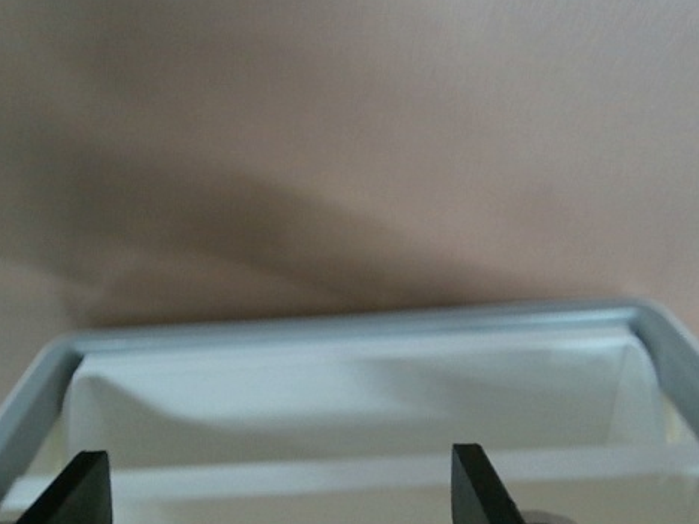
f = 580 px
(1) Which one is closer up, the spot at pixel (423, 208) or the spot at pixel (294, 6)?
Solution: The spot at pixel (294, 6) is the nearer one.
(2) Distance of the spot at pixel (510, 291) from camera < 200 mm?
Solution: No
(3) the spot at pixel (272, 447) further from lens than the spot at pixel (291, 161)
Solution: Yes
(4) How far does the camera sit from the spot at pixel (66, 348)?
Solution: Roughly 261 mm from the viewpoint.
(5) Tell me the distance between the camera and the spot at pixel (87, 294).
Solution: Looks like 272 mm.
